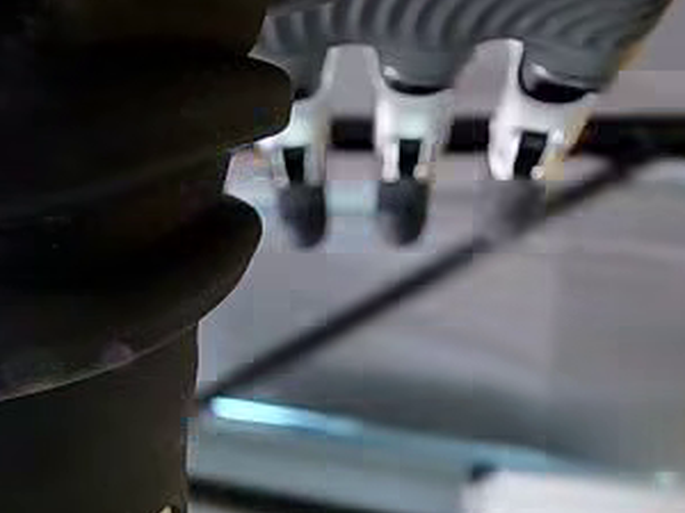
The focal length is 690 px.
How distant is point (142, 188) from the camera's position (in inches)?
2.39

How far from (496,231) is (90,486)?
13.3 centimetres

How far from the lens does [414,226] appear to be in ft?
0.601

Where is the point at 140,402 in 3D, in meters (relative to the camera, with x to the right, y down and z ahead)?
(-0.021, 0.015, 0.070)

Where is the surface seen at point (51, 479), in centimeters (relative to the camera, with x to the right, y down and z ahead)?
(-3.0, 2.3, 6.7)

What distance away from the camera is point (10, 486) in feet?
0.215

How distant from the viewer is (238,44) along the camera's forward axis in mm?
67

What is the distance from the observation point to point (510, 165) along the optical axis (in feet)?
0.542

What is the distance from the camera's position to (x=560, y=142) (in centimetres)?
15.8

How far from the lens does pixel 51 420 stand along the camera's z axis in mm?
64

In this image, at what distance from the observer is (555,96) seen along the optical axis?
0.143 meters

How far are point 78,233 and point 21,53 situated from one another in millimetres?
15

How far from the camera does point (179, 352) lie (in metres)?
0.073

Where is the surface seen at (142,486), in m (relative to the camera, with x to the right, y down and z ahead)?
(-0.022, 0.026, 0.075)
